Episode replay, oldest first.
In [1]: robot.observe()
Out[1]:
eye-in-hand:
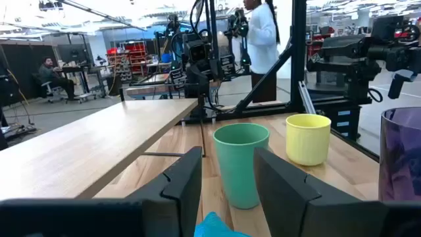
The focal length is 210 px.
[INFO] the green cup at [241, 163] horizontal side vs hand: Right
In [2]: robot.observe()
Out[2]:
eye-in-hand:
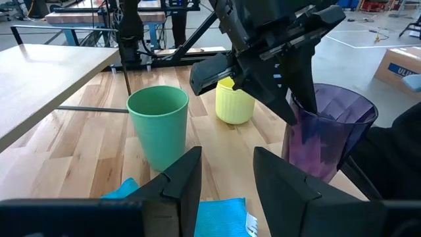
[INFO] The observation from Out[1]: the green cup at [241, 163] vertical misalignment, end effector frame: 103 mm down
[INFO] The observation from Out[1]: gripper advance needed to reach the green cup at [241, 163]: 163 mm
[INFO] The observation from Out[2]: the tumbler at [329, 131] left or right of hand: Right
